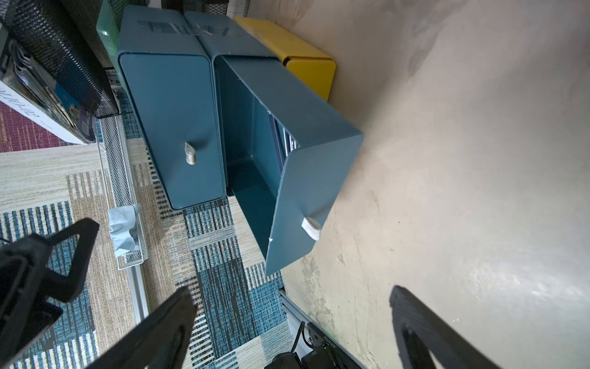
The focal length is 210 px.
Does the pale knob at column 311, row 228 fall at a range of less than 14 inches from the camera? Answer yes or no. yes
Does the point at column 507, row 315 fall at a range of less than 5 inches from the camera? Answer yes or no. no
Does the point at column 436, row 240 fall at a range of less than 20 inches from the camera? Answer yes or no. yes
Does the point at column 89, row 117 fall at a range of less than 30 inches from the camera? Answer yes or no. yes
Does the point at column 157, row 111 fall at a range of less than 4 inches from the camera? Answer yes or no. no
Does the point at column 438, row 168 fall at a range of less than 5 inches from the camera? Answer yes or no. no
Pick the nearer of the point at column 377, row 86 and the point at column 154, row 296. I'd say the point at column 377, row 86.
